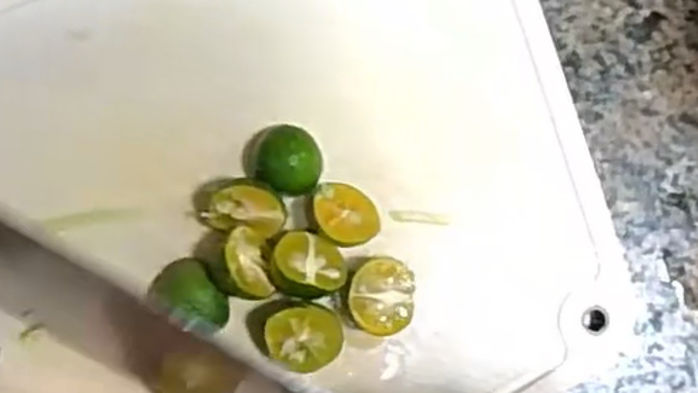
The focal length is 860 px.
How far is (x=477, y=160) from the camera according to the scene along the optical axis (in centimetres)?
38.2

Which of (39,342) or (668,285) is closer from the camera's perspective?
(39,342)

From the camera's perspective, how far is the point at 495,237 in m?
0.380

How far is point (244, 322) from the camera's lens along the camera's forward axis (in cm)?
36.2

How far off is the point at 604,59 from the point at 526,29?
42mm

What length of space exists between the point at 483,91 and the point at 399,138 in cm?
4.3

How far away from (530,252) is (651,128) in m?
0.084

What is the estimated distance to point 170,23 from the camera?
367mm

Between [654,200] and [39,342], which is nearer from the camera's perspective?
[39,342]

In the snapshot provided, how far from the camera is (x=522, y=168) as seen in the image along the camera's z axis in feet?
1.253

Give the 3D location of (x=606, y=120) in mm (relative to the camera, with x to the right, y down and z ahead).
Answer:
(118, -35, 397)

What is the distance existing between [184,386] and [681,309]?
226 mm

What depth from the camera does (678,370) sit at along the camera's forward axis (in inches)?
15.37

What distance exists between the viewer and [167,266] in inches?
14.04

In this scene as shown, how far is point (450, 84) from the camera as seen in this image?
382 millimetres

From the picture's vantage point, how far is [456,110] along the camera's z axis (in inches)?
15.05

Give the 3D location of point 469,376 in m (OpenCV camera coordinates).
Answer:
(0.053, 0.079, 0.371)

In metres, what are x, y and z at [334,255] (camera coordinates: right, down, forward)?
(-0.006, 0.025, 0.358)

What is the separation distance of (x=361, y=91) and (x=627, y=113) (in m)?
0.126

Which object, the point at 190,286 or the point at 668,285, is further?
the point at 668,285

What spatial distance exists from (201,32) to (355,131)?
7.8cm
